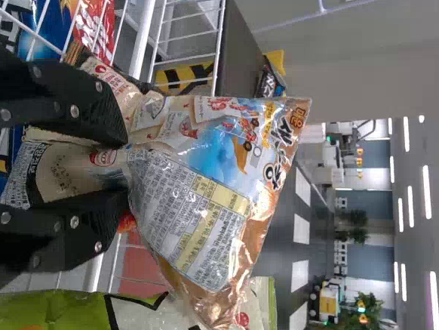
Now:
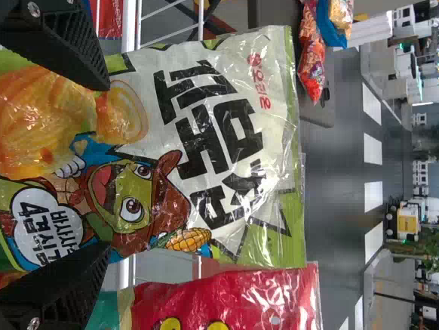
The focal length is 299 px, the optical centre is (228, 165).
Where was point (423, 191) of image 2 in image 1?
[342, 270]
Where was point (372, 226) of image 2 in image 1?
[297, 307]
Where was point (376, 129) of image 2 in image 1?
[305, 210]
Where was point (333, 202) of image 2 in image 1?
hidden
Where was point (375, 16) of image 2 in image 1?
[312, 124]
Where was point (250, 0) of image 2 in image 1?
hidden
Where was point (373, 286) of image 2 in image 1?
out of view
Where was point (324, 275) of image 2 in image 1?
out of view
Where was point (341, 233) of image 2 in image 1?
hidden
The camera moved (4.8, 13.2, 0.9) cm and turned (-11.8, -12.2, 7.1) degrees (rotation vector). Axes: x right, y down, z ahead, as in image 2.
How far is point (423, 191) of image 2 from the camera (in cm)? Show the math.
In image 1: (342, 270)
Lens distortion: small
Without the rotation = (342, 270) rotated by (11.8, 12.2, -7.1) degrees = (425, 193)
Parallax in x = 425 - 423 = 2 px, too small to triangulate
Estimated depth: about 831.9 cm
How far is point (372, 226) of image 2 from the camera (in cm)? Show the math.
In image 1: (297, 307)
Lens distortion: small
Without the rotation = (297, 307) rotated by (11.8, 12.2, -7.1) degrees = (375, 232)
Parallax in y = 232 - 226 = 6 px, too small to triangulate
Estimated depth: about 557.1 cm
